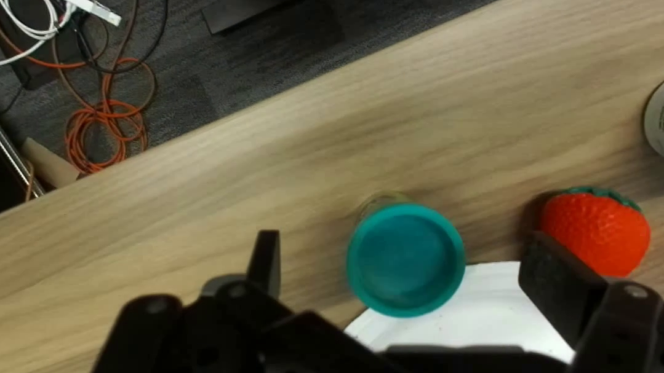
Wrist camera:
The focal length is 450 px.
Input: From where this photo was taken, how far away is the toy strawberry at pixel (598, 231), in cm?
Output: around 21 cm
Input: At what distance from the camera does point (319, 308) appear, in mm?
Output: around 257 mm
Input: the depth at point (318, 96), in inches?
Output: around 9 in
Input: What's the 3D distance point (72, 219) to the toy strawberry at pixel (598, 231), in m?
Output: around 0.27 m
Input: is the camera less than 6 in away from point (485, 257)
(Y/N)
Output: N
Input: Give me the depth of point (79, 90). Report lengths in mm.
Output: around 1303 mm
